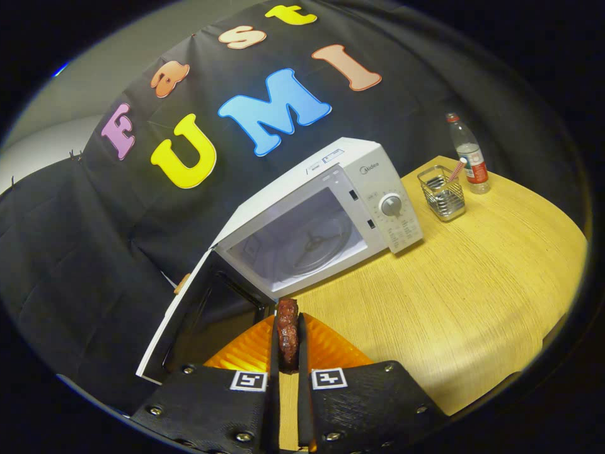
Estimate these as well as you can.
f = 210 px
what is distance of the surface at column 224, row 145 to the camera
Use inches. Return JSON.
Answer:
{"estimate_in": 28.0}
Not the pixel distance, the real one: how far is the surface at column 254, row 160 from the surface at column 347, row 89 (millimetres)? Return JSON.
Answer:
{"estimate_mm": 483}
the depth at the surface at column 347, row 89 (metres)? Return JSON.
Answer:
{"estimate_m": 0.591}
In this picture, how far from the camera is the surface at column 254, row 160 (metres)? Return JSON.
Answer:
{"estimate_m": 0.739}
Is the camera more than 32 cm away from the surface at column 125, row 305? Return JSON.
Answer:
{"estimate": true}
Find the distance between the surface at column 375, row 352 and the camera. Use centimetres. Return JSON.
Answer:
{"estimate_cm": 24.5}
